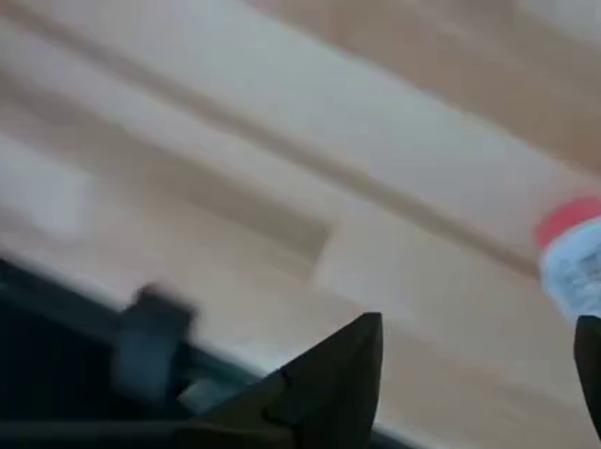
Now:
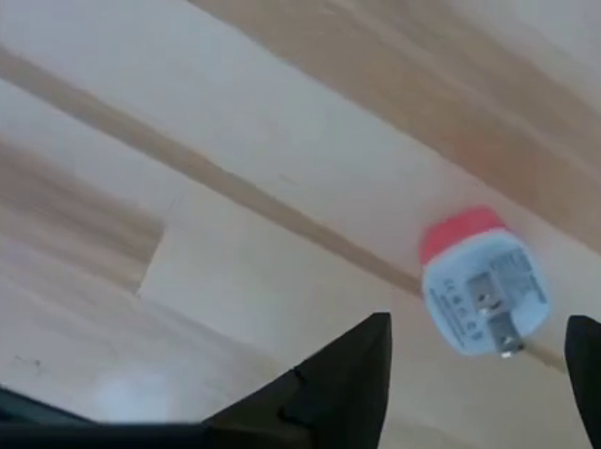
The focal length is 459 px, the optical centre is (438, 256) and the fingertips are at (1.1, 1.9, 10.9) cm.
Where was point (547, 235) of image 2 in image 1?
out of view
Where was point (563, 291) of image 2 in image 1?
out of view
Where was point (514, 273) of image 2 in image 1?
out of view
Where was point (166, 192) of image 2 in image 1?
[330, 204]
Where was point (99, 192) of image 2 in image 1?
[284, 207]
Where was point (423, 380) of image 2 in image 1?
[542, 351]
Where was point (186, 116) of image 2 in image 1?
[346, 142]
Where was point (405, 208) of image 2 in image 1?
[521, 201]
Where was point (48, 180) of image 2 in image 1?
[251, 199]
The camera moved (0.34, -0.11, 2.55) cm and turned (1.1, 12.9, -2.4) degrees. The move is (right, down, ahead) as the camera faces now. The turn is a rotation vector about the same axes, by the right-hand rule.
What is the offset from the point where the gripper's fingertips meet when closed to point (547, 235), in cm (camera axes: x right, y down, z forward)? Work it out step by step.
In image 1: out of view, so can't triangulate
Depth ≈ 14.4 cm
Right of the camera = (x - centre x) × depth / focal length = (547 - 438) × 14.4 / 459 = 3.4 cm
Down from the camera = (y - centre y) × depth / focal length = (235 - 256) × 14.4 / 459 = -0.7 cm
Offset = (right, down, depth) - fingertips = (3.4, -0.7, 14.4) - (1.1, 1.9, 10.9) = (2.3, -2.6, 3.5) cm
If I closed now, would that point be between the fingertips? no
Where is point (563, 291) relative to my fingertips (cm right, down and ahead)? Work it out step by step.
In image 1: out of view, so can't triangulate
Depth ≈ 15.2 cm
Right of the camera = (x - centre x) × depth / focal length = (563 - 438) × 15.2 / 459 = 4.1 cm
Down from the camera = (y - centre y) × depth / focal length = (291 - 256) × 15.2 / 459 = 1.2 cm
Offset = (right, down, depth) - fingertips = (4.1, 1.2, 15.2) - (1.1, 1.9, 10.9) = (3.0, -0.7, 4.3) cm
If I closed now, would that point be between the fingertips? no
